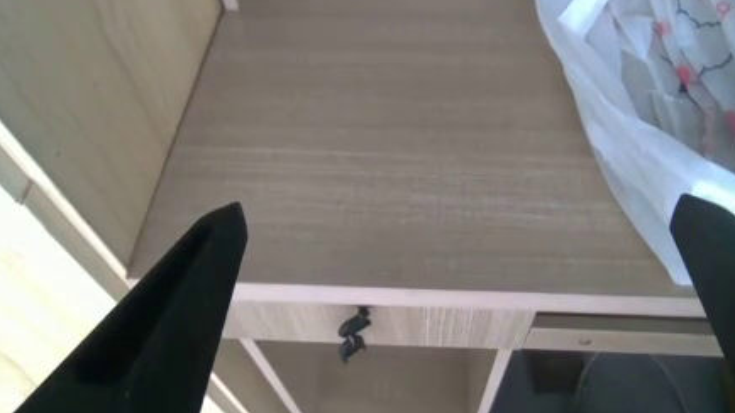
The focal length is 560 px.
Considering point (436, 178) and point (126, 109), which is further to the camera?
point (436, 178)

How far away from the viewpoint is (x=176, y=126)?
518 millimetres

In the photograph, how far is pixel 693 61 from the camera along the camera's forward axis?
0.517 meters

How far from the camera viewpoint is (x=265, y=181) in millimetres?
477

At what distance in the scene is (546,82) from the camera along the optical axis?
1.757ft

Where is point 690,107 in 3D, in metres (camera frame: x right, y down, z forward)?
(0.296, -0.091, 0.498)

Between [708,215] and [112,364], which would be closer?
[112,364]

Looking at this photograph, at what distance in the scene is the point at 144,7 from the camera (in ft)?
1.510

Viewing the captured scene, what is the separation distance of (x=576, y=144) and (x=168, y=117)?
35.6cm

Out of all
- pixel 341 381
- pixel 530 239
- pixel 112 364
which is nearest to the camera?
pixel 112 364

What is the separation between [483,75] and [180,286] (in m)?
0.489

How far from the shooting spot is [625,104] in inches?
16.23

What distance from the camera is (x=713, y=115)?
0.484 m

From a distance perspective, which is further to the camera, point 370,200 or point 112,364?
point 370,200

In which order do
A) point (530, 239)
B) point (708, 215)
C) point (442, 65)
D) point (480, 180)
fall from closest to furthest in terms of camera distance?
point (708, 215) < point (530, 239) < point (480, 180) < point (442, 65)

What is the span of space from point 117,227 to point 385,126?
23.4cm

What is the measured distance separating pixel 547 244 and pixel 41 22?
36.3 cm

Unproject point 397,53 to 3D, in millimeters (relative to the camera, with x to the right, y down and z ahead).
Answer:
(31, -152, 569)

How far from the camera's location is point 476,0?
0.617 m

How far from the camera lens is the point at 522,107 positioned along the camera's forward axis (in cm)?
51.6

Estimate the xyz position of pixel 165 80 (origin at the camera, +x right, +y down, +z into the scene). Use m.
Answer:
(-0.170, -0.106, 0.493)

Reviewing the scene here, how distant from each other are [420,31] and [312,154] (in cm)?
19.7

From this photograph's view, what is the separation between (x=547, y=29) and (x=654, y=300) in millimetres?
243
